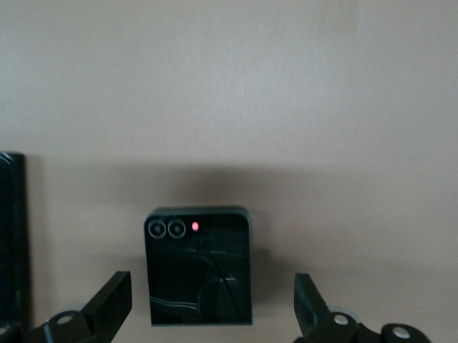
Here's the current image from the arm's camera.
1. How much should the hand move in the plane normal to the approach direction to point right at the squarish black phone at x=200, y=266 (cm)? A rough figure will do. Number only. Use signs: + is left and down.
(1, 0)
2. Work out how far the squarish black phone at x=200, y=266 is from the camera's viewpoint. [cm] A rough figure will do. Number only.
18
